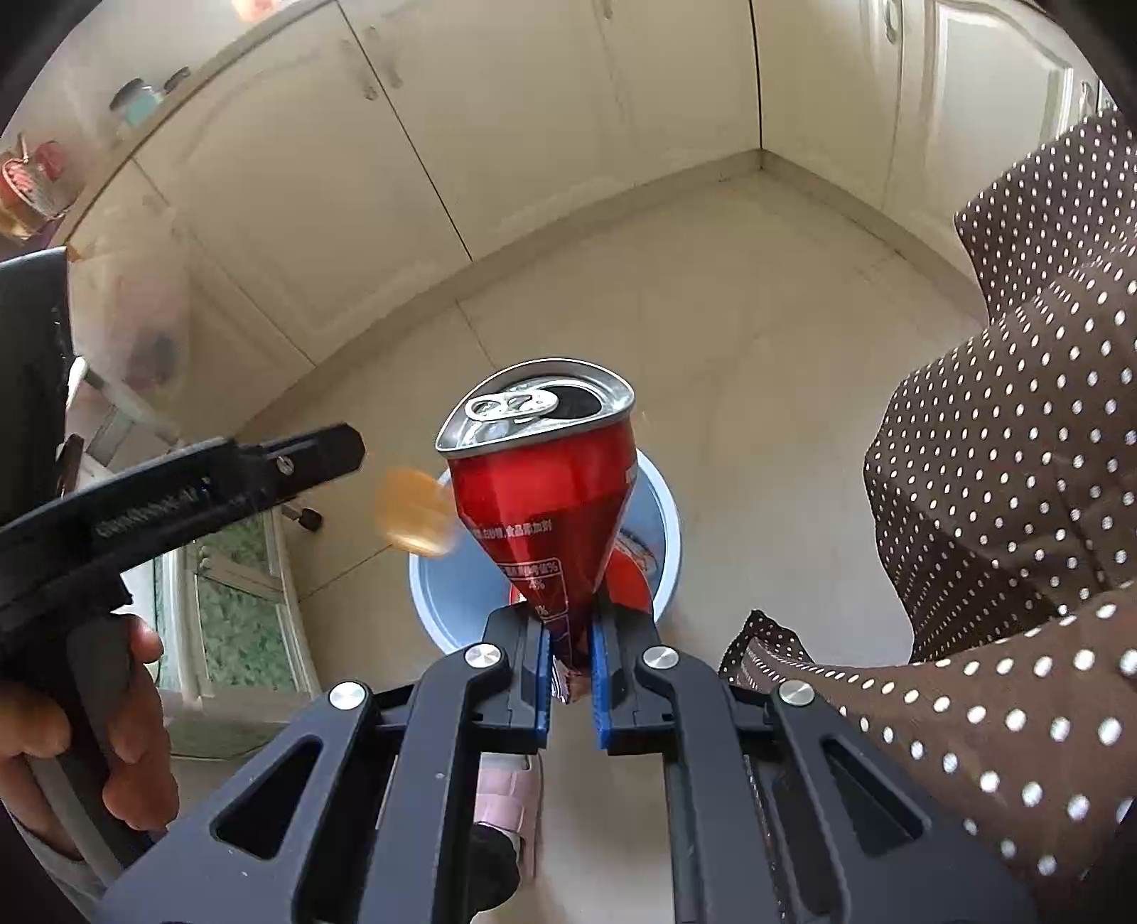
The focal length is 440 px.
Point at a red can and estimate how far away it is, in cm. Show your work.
Pixel: (539, 447)
Endpoints: (452, 485), (618, 525)
Size in pixels = √((618 - 452)² + (525 - 485)²) = 171 px
Physical size ≈ 3.8 cm
Depth = focal length · physical size / size in pixels = 440 · 3.8 / 171 = 9.8 cm
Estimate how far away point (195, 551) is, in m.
0.42
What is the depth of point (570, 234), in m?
0.93
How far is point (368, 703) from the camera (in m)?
0.06
